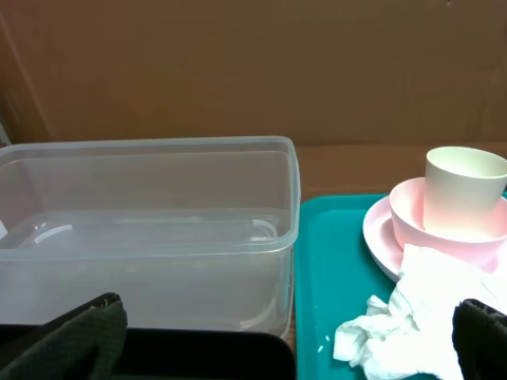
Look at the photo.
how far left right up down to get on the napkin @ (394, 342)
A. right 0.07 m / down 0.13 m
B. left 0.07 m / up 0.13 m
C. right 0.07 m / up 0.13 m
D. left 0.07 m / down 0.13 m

A

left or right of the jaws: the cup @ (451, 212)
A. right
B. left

A

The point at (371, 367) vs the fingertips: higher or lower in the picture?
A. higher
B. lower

B

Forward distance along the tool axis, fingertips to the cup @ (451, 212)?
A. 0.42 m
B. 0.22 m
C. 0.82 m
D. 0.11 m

B

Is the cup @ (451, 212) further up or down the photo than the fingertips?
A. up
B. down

A

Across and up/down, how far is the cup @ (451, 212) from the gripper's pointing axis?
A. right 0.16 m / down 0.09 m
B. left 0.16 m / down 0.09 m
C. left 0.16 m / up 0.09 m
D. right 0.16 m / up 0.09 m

A

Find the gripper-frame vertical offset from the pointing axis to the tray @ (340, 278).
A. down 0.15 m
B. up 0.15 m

A

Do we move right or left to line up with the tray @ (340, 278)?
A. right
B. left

A

